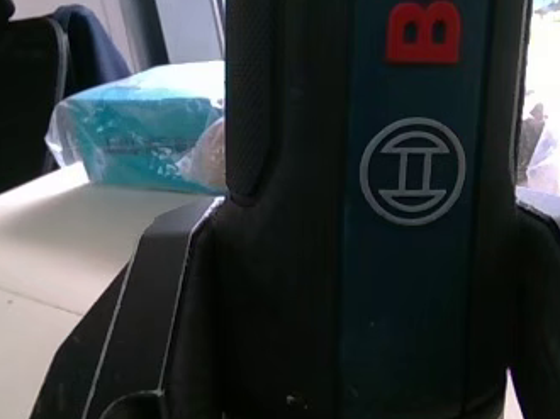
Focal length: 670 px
1. need distance the surface at 399,27 to the surface at 221,265
(in inches) Answer in JSON.
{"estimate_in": 1.3}
2. Please tell me the depth of the surface at 223,355 as seen from the camera. (in inches) Answer in JSON.
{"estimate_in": 3.2}
3. What's the depth of the surface at 226,357 in this frame in inches? Answer in JSON.
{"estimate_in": 3.2}
